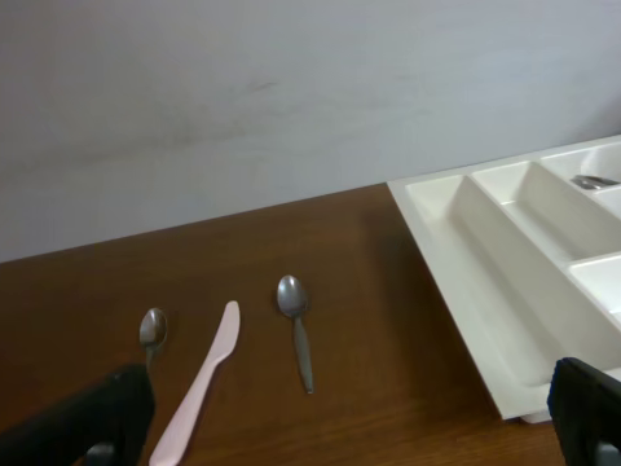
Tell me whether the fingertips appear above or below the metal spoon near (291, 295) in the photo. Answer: below
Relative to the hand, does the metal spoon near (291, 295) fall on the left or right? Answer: left
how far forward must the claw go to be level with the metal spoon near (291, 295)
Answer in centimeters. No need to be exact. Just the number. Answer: 26
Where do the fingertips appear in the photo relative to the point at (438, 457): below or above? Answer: above
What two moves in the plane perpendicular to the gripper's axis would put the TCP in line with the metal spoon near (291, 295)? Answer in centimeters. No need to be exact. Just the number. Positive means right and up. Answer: [-6, -16]
